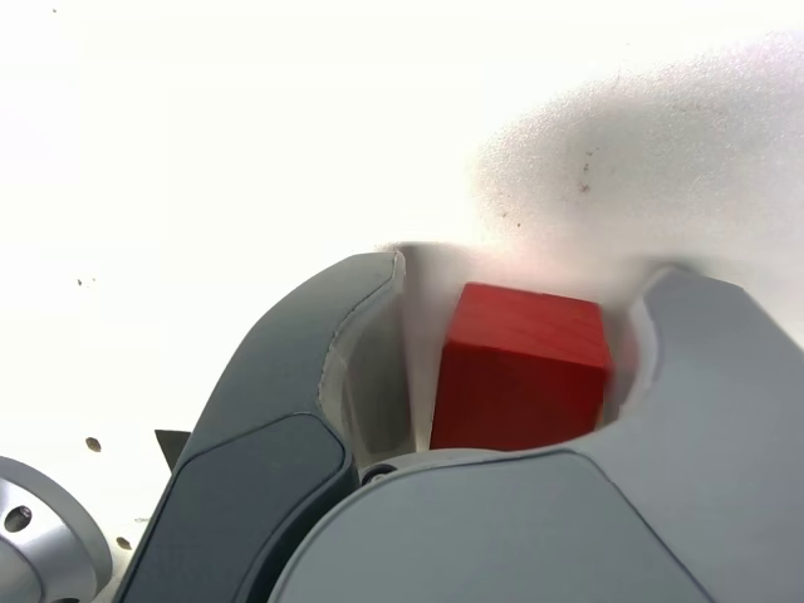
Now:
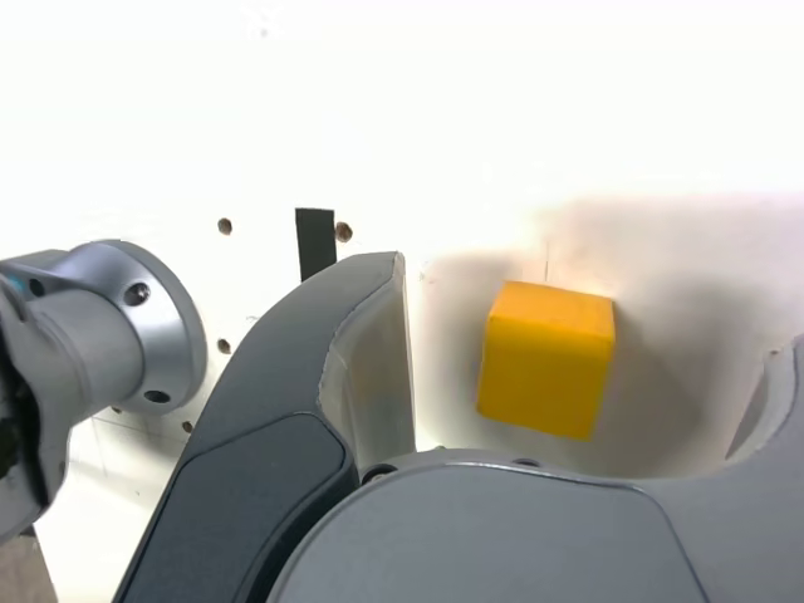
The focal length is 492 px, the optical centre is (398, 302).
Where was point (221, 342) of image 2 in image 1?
[120, 539]
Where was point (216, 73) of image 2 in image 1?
[44, 314]
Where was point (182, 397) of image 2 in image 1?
[94, 592]
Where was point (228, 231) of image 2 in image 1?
[97, 448]
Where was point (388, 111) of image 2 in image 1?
[215, 348]
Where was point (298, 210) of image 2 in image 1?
[157, 431]
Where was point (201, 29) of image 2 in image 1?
[18, 276]
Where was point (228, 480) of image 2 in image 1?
on the gripper
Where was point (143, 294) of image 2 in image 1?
[28, 515]
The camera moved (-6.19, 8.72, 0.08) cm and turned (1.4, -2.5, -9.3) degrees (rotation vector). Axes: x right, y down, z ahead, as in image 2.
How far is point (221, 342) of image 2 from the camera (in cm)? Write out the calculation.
Same point in image 1: (120, 539)
Lens distortion: small
Without the rotation = (120, 539) rotated by (-1.4, 2.5, 9.3) degrees = (110, 502)
Parallax in y = 502 - 342 = 160 px
Pixels from centre = 502 - 302 = 200 px
Depth = (focal length × move down - pixels from centre × move ahead) / parallax = (492 × 8.72 - 200 × 0.08) / 160 = (4290.24 - 16) / 160 = 4274.24 / 160 = 26.7 cm
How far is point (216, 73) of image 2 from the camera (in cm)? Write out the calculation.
Same point in image 1: (44, 314)
Lens distortion: small
Without the rotation = (44, 314) rotated by (-1.4, 2.5, 9.3) degrees = (77, 271)
Parallax in y = 271 - 73 = 198 px
Pixels from centre = 271 - 302 = -31 px
Depth = (focal length × move down - pixels from centre × move ahead) / parallax = (492 × 8.72 - (-31) × 0.08) / 198 = (4290.24 - (-2.48)) / 198 = 4292.72 / 198 = 21.7 cm
